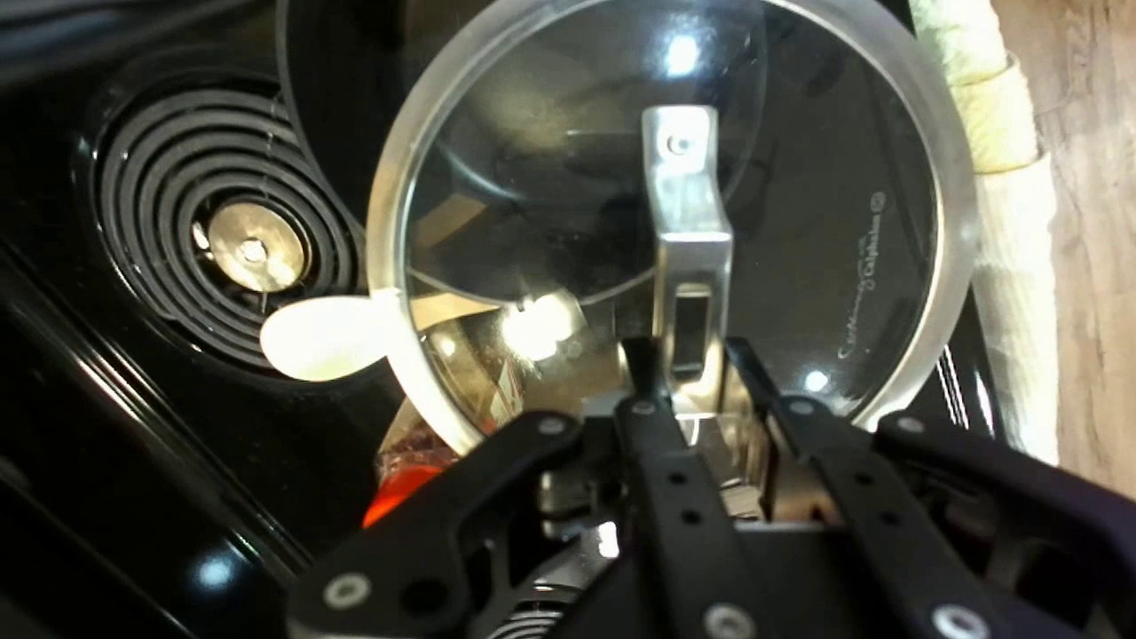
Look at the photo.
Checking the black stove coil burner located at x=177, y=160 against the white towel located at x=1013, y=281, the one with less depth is the black stove coil burner.
